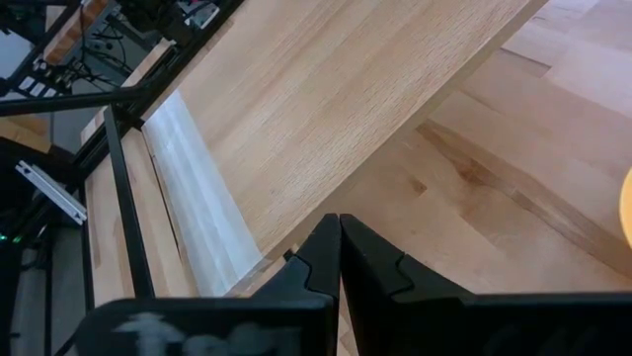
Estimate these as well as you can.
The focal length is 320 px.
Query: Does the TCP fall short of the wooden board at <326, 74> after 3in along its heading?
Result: Yes
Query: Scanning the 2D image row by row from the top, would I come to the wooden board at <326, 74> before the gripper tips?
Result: Yes
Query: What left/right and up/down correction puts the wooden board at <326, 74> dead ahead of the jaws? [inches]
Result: 0.1in to the left, 1.8in up
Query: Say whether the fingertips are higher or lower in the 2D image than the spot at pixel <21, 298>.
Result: Higher
